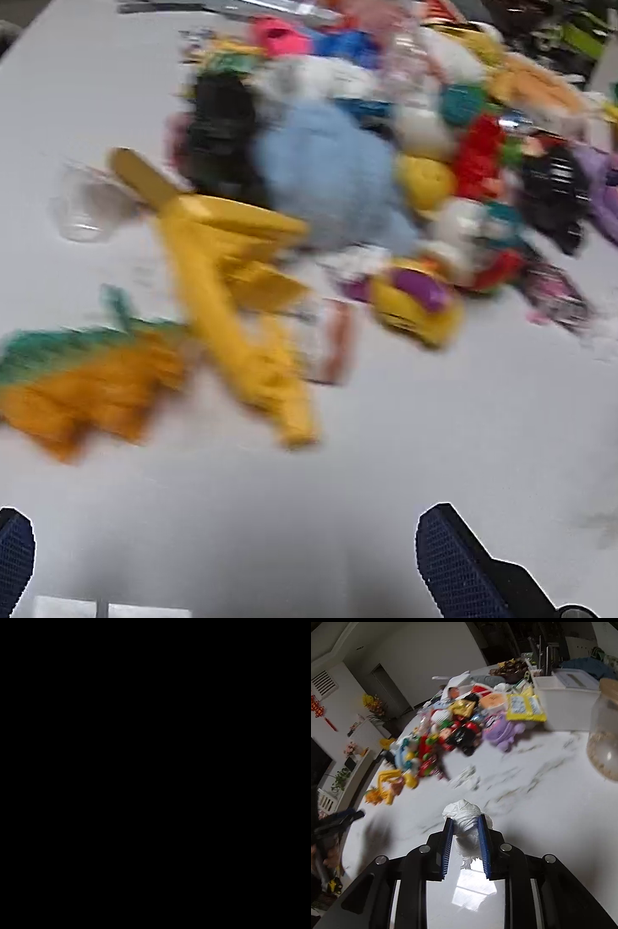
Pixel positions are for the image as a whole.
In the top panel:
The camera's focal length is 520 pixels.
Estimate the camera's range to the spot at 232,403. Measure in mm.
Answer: ~198 mm.
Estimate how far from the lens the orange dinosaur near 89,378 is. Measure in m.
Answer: ~0.150 m.
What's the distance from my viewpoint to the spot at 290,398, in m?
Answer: ~0.186 m.
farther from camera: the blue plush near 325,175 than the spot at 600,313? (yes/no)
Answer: No.
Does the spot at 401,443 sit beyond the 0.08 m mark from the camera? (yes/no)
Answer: Yes.
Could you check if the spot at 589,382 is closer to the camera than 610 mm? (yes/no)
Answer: Yes.
